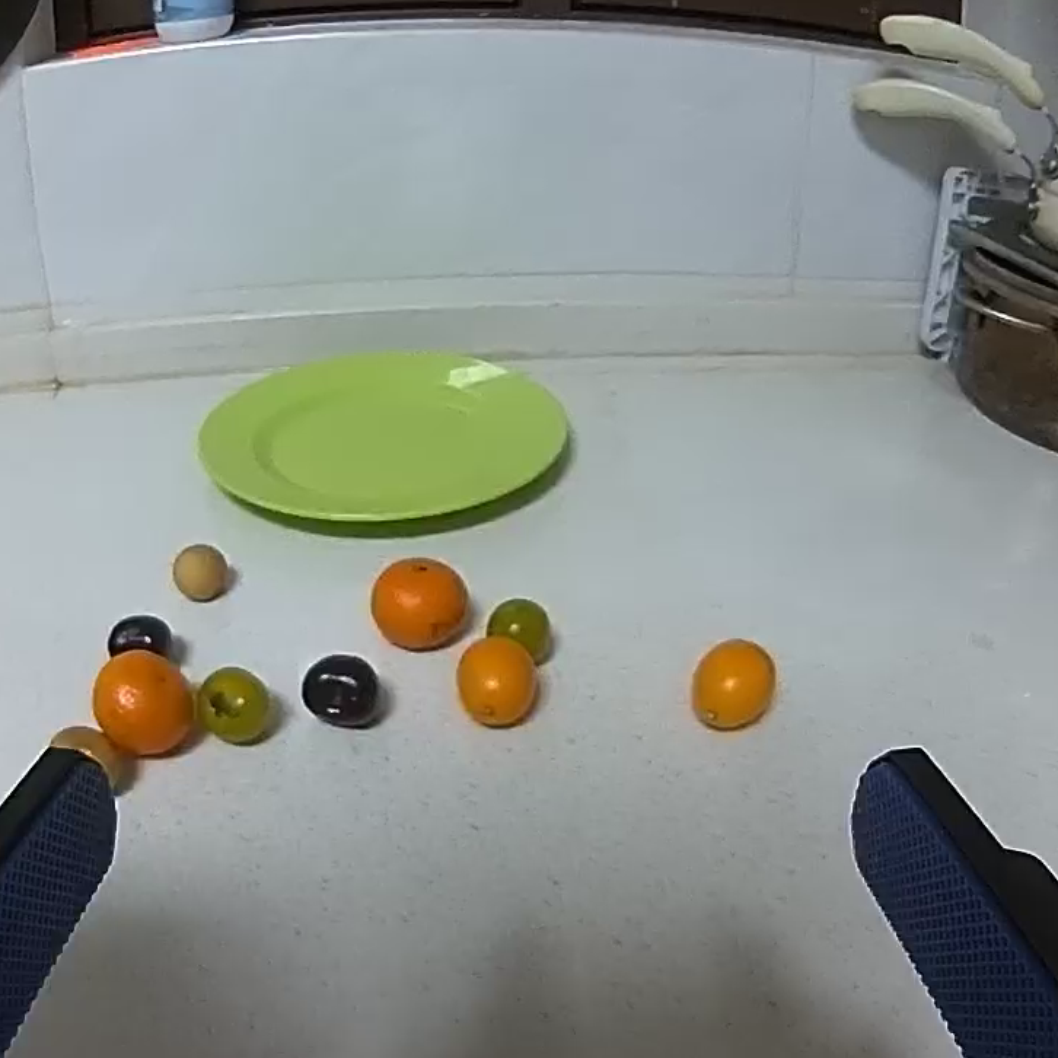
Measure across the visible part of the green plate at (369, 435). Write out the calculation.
True size ~ 21.5 cm
Opposite edges: (198, 437), (566, 437)
Size in pixels = 566 - 198 = 368 px
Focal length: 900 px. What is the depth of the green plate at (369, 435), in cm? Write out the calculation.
Depth = focal length * true size / size in pixels = 900 * 21.5 / 368 = 52.6 cm
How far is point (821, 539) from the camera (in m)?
0.450
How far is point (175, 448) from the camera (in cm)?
53.9
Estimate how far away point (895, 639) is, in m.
0.377
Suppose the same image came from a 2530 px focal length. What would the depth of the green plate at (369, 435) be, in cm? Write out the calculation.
Depth = focal length * true size / size in pixels = 2530 * 21.5 / 368 = 147.8 cm
